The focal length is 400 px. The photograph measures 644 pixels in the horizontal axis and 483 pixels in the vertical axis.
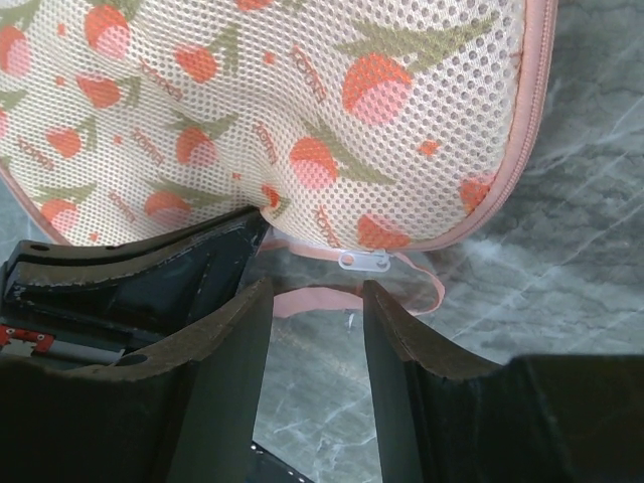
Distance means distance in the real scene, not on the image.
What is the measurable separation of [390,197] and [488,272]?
76 millimetres

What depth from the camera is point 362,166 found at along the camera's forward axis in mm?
146

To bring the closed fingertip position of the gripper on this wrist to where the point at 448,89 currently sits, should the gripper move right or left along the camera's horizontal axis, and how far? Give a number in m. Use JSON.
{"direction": "right", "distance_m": 0.040}

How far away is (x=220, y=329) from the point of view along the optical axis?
3.72 inches

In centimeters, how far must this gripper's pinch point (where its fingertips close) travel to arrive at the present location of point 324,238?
3.3

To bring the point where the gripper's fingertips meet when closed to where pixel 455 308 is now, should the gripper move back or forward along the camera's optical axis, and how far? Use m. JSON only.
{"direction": "forward", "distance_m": 0.055}

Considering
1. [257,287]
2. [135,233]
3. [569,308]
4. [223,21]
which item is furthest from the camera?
[135,233]

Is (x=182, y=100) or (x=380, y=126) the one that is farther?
(x=182, y=100)

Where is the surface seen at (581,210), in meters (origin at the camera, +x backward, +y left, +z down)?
(-0.159, -0.102, -0.012)

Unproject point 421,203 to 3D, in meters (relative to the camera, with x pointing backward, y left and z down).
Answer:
(-0.137, -0.032, -0.012)

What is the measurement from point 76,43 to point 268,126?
4.29 inches

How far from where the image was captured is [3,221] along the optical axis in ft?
1.413

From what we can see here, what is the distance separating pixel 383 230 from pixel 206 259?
106 millimetres

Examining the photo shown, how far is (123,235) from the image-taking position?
0.812 ft

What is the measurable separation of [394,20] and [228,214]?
0.468ft

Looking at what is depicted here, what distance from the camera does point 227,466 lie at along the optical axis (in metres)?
0.090

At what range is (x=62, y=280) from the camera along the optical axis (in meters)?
0.168

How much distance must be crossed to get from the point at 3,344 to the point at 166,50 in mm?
136

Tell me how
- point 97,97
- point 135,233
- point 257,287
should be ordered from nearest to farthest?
1. point 257,287
2. point 97,97
3. point 135,233

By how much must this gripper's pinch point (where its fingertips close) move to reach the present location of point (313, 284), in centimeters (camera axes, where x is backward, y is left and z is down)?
(-9.5, 0.5, 0.9)

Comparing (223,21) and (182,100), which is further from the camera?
(182,100)

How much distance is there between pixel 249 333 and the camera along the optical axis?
0.366ft

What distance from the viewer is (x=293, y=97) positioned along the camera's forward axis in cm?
15.8

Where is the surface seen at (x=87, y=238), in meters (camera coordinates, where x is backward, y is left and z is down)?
(-0.254, 0.157, 0.000)

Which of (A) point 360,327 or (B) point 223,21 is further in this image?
(A) point 360,327

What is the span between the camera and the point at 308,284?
247mm

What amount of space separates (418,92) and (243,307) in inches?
3.24
